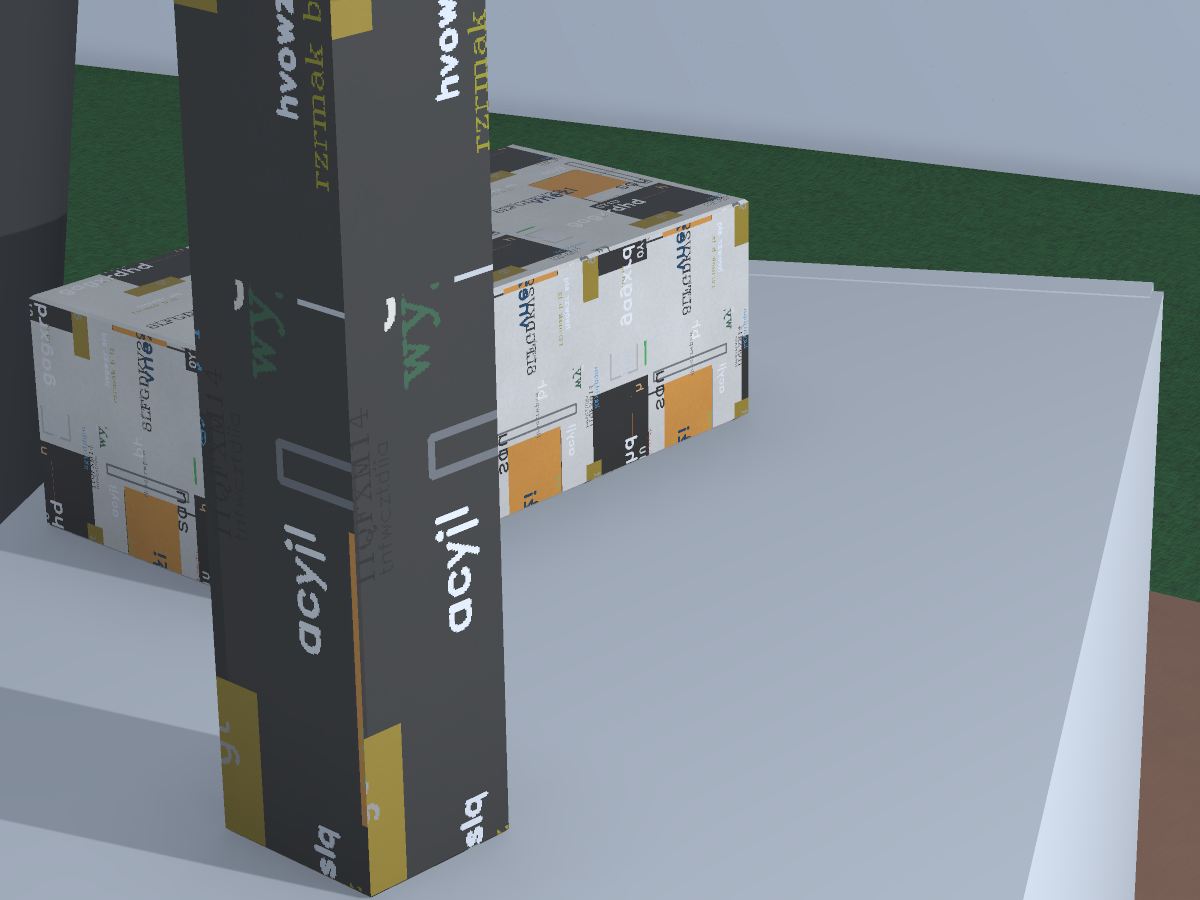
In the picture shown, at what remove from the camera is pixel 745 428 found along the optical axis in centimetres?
90.2

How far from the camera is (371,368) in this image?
0.624 metres

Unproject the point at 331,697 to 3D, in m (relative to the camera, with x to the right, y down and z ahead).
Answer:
(-0.052, 0.048, 0.651)

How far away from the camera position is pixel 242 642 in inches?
26.22

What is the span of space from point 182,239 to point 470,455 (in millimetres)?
3765

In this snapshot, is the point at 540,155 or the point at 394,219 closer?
the point at 394,219

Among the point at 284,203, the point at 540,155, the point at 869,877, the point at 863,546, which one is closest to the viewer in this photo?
the point at 284,203

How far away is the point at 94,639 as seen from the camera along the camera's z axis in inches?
30.68

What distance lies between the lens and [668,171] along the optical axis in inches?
182.22

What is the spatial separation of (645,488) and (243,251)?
24.9 centimetres

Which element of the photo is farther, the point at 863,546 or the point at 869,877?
the point at 863,546

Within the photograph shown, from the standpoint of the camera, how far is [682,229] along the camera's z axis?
2.859 ft

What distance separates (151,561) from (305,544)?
0.184m

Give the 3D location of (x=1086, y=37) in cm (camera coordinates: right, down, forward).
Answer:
(65.5, -55.5, 448.1)

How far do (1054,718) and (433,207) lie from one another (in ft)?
0.651

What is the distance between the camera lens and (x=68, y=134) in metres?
1.001

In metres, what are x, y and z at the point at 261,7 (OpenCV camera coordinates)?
(-0.062, -0.081, 0.608)

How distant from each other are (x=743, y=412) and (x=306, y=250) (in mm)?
307

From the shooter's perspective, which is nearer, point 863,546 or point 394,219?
point 394,219

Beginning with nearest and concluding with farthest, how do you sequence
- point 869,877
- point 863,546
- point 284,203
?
point 284,203, point 869,877, point 863,546

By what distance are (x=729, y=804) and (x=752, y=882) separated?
1.34 inches

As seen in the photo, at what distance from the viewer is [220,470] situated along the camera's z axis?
2.150ft

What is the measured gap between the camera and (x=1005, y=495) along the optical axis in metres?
0.854
